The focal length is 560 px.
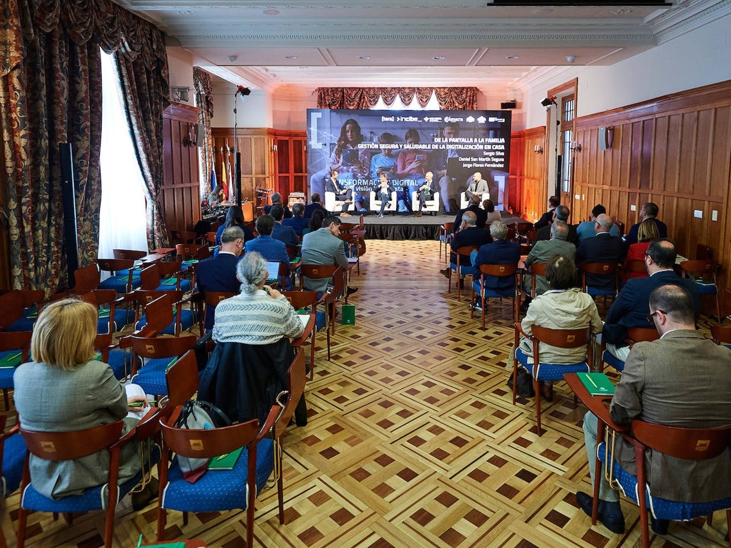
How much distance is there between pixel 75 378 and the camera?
2.41 meters

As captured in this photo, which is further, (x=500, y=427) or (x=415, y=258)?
(x=415, y=258)

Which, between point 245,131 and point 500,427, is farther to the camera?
point 245,131

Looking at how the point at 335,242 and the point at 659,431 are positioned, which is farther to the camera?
the point at 335,242

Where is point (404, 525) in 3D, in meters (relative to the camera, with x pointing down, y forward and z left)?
(1.37, 3.02, -0.21)

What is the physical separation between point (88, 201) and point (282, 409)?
16.6ft

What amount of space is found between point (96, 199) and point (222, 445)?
541cm

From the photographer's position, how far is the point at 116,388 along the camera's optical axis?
2538 millimetres

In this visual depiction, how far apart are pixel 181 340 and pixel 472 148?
43.6 feet

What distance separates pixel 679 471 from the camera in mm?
2429

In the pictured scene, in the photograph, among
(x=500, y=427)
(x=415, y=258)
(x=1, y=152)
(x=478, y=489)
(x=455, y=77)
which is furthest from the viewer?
(x=455, y=77)

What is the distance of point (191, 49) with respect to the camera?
9.15m

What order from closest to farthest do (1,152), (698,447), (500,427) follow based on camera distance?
(698,447) → (500,427) → (1,152)

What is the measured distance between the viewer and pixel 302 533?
9.67 ft

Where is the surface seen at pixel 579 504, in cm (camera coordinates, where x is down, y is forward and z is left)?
(131, 316, -122)

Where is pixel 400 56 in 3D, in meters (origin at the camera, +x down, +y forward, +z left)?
(-3.84, 9.83, -0.63)

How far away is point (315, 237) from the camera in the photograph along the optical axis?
624 centimetres

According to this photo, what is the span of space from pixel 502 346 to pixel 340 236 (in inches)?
130

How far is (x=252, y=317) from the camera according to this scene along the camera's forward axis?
3372 mm

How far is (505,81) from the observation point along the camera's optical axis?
16.5 metres

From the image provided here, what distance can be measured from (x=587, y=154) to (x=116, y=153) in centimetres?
903

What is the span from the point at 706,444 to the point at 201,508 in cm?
219

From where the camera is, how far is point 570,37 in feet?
27.9
